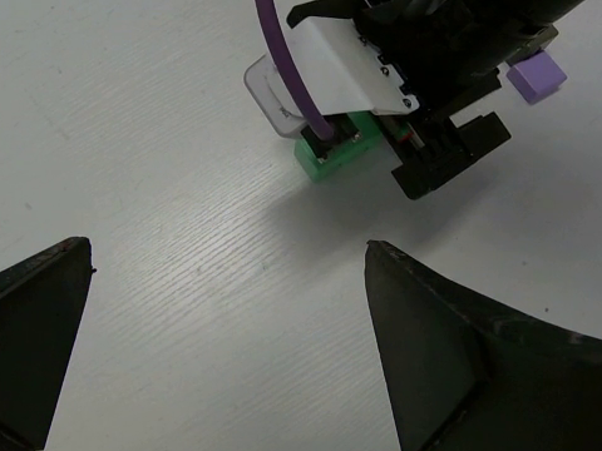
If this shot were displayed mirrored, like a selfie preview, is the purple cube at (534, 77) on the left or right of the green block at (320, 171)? left
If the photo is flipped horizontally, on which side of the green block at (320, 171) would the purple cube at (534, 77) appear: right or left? left
